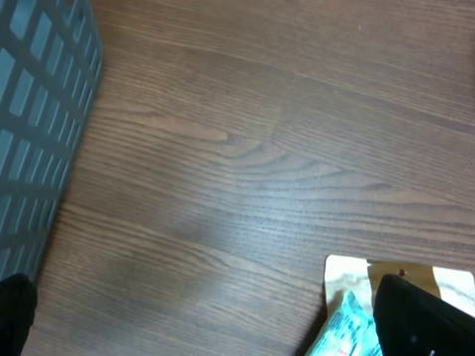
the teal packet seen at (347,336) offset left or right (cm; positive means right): +14
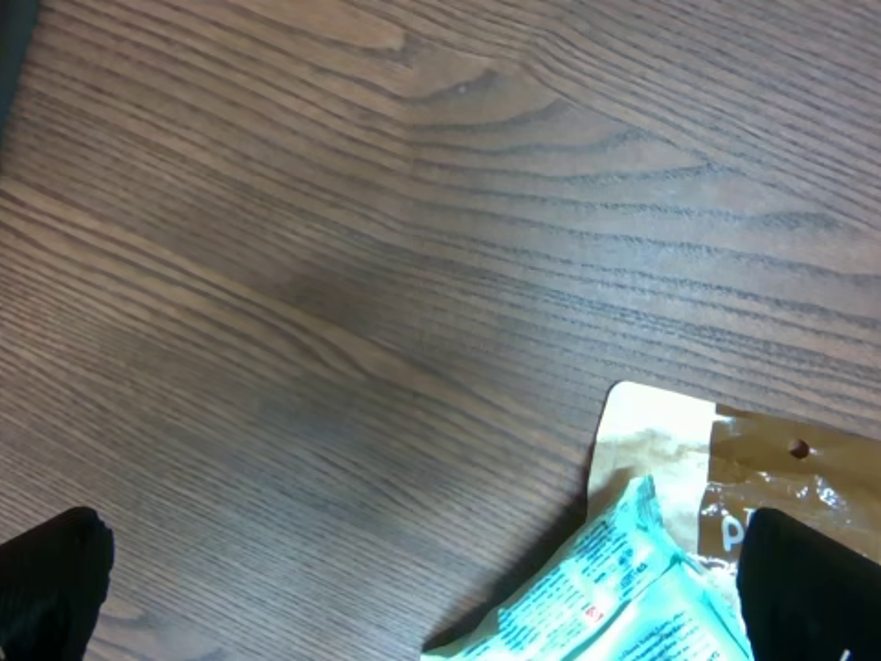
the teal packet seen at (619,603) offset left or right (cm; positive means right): +8
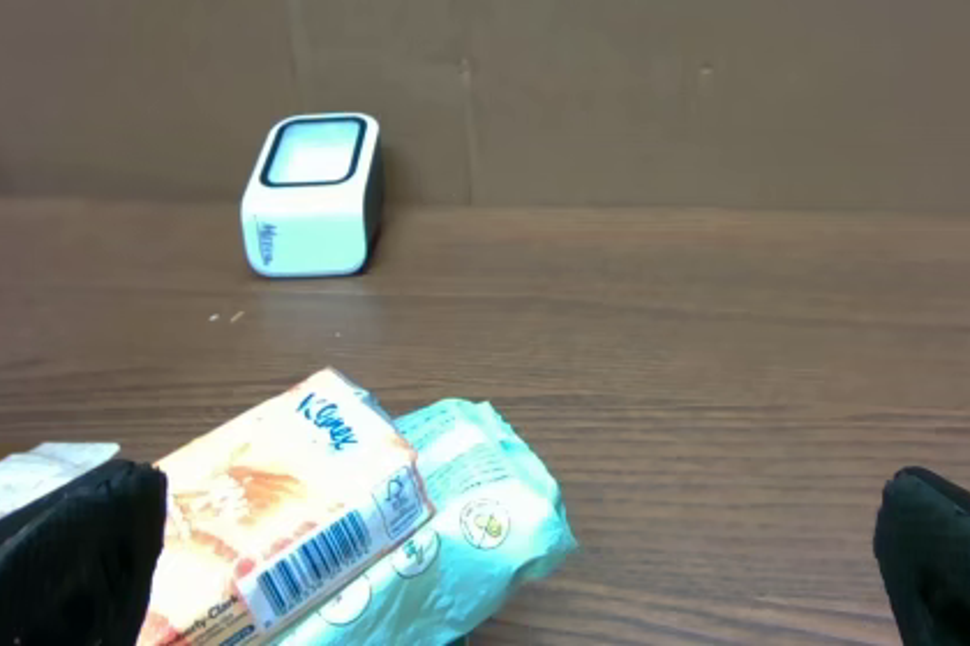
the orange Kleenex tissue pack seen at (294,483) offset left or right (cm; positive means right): -6
